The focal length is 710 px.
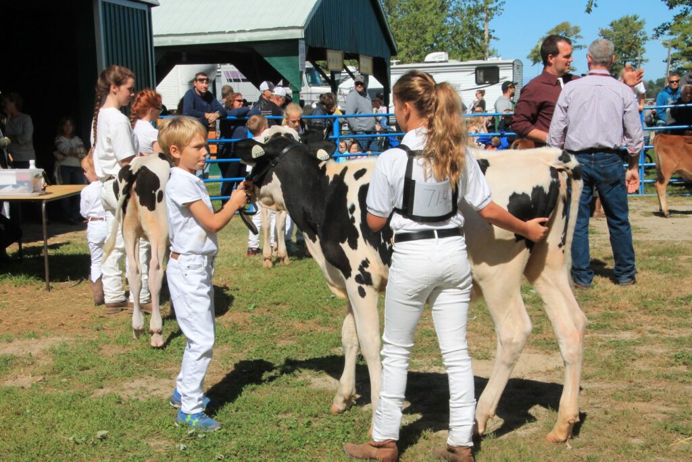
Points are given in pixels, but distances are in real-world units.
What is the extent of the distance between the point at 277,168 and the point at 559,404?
243cm

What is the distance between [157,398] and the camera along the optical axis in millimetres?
5055

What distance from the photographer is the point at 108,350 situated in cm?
621

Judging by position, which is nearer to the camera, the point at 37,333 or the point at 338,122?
the point at 37,333

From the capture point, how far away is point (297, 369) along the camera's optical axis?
18.1 ft

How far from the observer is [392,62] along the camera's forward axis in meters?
45.0

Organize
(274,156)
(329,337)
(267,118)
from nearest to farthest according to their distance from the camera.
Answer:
(274,156) → (329,337) → (267,118)

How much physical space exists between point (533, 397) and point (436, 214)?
2047 mm

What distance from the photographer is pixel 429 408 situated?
474cm

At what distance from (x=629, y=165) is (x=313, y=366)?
13.2 ft

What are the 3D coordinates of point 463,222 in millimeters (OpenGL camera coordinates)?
(636, 47, -3807)

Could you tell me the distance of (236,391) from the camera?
513 centimetres

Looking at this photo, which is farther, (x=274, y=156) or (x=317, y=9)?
(x=317, y=9)

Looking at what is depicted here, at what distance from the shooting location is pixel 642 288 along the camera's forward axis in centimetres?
745

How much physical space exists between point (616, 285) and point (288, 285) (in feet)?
11.9

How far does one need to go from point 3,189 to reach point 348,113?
915 cm

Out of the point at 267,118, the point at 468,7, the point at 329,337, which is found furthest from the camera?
the point at 468,7

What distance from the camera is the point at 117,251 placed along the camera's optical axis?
24.1ft

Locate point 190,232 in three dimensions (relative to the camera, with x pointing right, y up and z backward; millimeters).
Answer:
(-970, -8, -4414)

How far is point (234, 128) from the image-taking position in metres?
13.9

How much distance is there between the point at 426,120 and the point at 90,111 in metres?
11.0

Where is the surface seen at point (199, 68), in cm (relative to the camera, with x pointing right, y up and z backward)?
(-623, 691, -3008)
